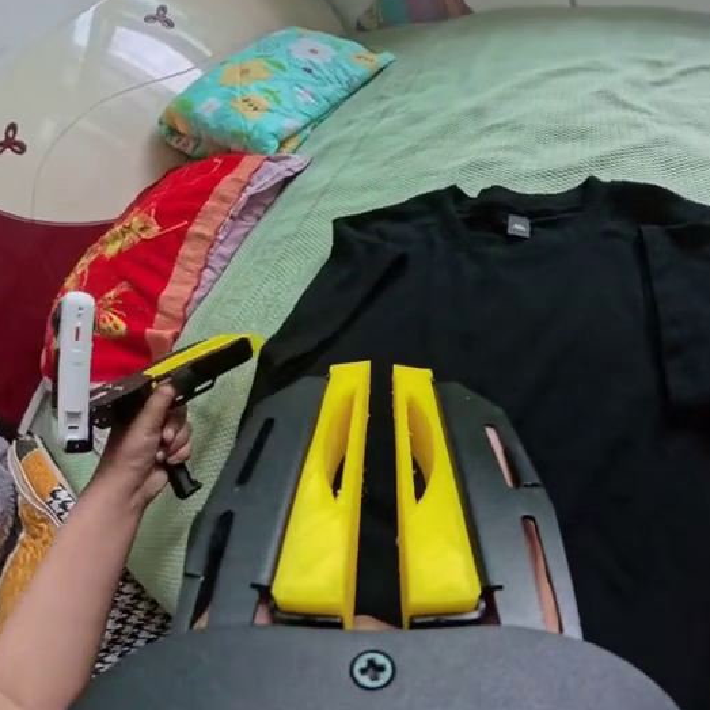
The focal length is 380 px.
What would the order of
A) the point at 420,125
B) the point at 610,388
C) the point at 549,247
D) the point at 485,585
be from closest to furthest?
the point at 485,585
the point at 610,388
the point at 549,247
the point at 420,125

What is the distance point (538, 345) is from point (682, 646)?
23.6cm

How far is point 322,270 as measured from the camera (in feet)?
1.404

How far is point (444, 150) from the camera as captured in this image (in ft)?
1.573

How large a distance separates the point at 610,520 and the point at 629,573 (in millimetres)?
37

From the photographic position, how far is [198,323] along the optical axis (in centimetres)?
51.7

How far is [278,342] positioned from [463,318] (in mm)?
182

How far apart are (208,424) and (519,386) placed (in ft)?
1.071

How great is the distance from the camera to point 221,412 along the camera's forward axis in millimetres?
403

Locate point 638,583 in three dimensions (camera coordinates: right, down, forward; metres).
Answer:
(0.172, 0.138, 0.162)

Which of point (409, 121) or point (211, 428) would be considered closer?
point (211, 428)

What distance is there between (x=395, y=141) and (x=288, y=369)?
424 millimetres

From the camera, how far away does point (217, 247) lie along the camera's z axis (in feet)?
1.887

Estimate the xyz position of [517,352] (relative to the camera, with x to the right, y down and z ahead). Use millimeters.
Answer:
(125, -3, 274)

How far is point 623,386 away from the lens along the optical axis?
0.223 metres

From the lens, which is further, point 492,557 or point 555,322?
point 555,322

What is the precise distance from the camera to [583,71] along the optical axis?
1.531 feet

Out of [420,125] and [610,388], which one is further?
[420,125]

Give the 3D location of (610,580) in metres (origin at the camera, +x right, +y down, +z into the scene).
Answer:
(0.156, 0.138, 0.173)

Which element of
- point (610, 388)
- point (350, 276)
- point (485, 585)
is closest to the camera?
point (485, 585)

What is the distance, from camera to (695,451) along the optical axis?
178mm

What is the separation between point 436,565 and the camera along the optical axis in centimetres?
6.1

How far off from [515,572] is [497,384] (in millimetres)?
227
